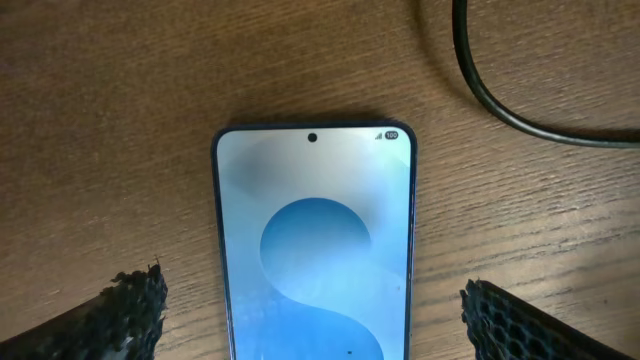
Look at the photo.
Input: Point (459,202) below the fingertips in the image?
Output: No.
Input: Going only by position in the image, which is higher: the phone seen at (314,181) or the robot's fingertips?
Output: The phone seen at (314,181).
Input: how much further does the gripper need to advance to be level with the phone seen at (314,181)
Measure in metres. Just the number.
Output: 0.043
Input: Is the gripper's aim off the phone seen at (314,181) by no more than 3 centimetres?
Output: Yes.
